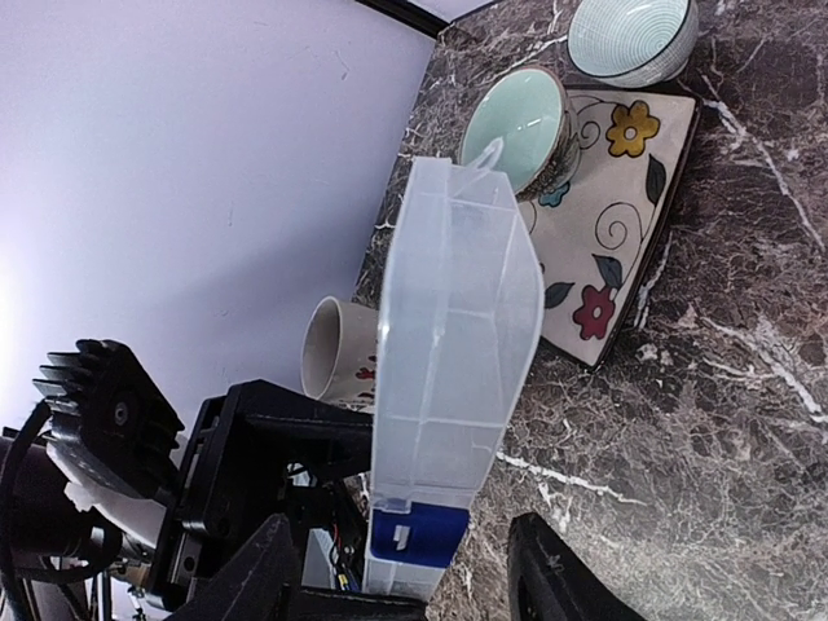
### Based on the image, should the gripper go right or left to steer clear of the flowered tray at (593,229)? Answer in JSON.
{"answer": "left"}

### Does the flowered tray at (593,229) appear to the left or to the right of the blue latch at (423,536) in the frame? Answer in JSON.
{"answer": "right"}

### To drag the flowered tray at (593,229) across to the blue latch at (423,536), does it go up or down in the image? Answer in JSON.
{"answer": "down"}

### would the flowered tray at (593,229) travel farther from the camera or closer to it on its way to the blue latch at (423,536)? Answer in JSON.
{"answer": "closer"}

